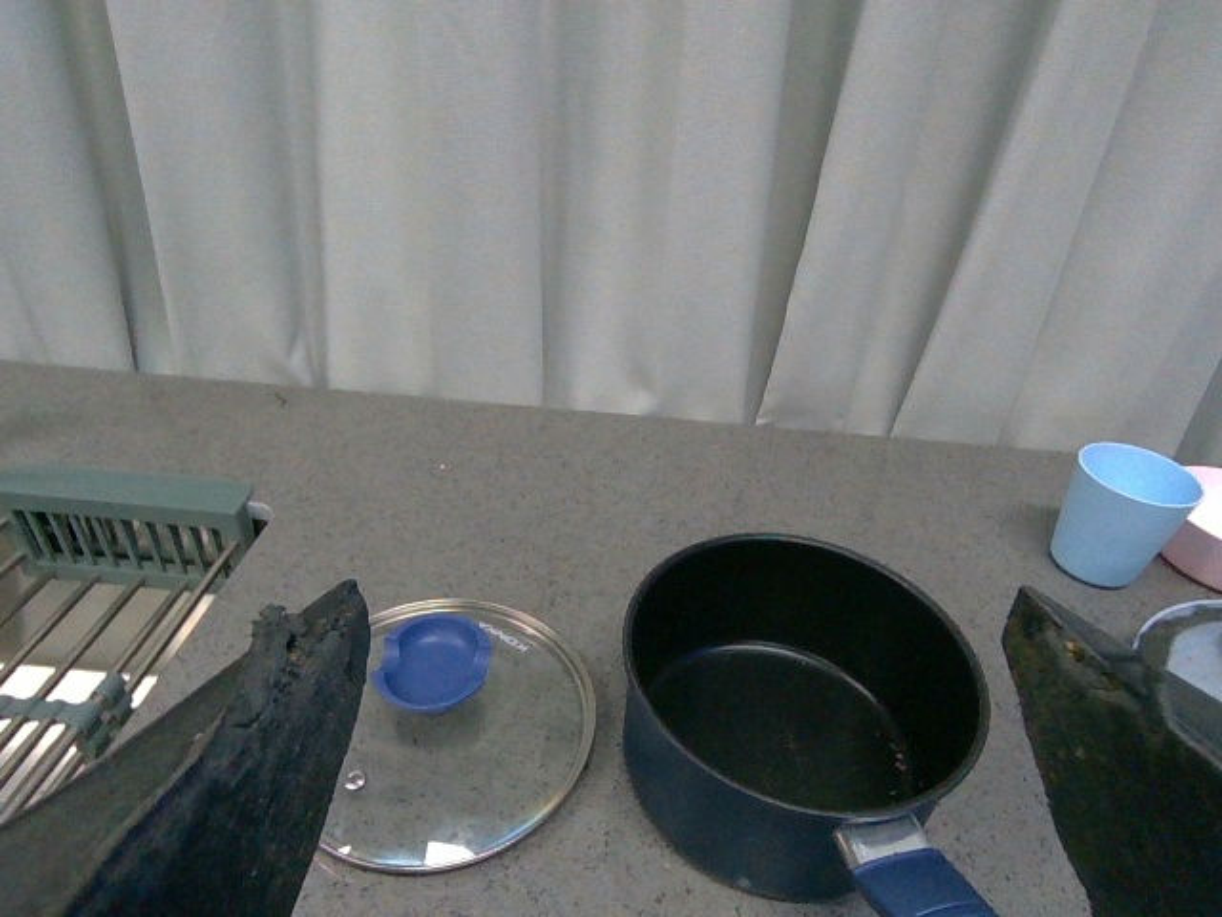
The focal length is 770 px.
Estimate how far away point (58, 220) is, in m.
0.64
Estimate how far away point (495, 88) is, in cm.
55.6
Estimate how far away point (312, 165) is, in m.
0.61
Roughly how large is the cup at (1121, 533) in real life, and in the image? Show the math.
Physical span ≈ 10.3 cm
Edge pixels: (1105, 586), (1148, 452)
Apparent span = sqrt((1148 - 1105)^2 + (586 - 452)^2) = 141 px
